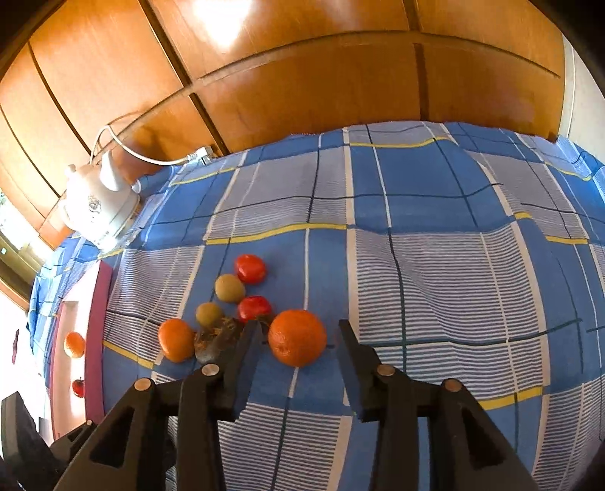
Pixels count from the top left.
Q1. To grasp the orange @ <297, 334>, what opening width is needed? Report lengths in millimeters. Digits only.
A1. 37

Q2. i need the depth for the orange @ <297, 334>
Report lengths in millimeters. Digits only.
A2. 138

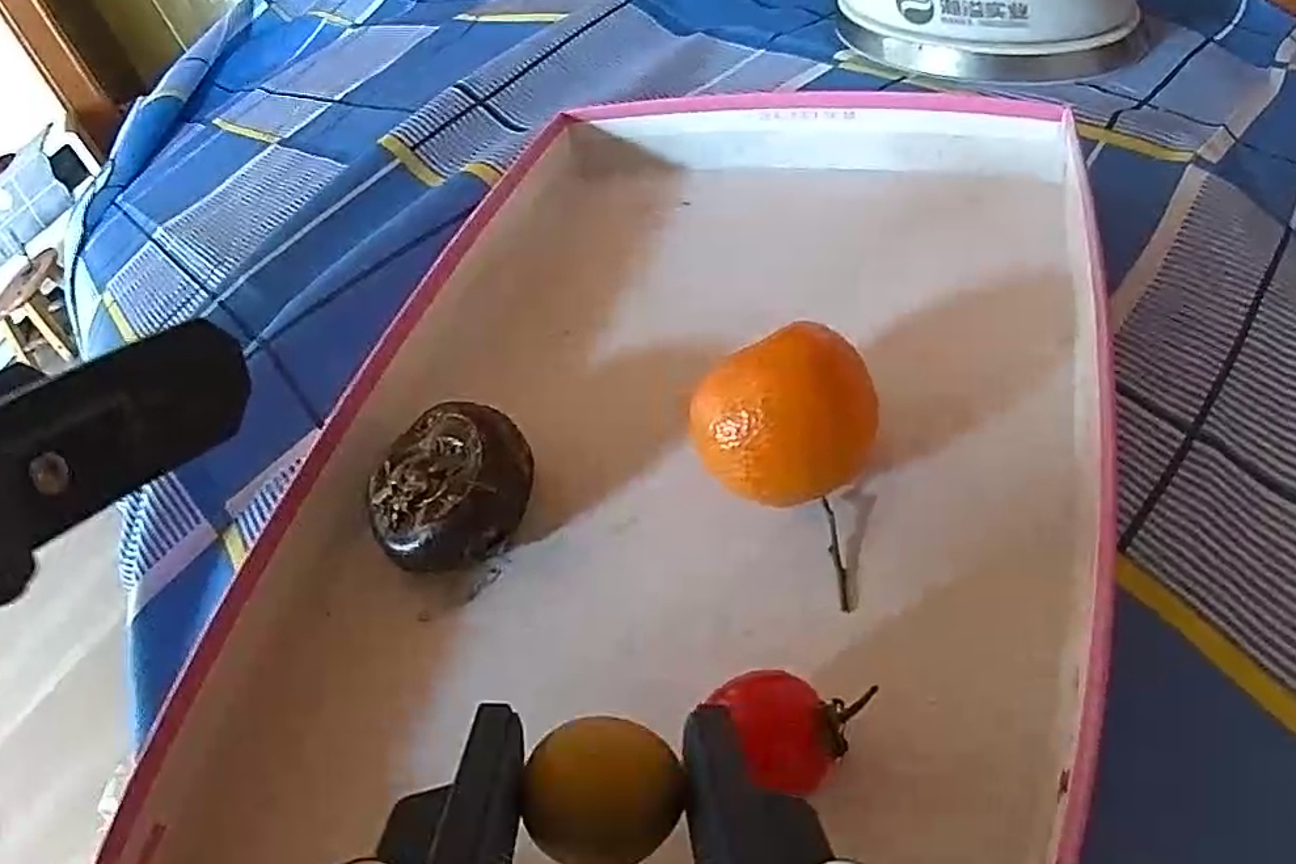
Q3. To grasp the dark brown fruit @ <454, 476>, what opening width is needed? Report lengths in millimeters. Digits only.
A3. 44

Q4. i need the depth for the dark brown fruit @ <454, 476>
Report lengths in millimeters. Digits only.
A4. 189

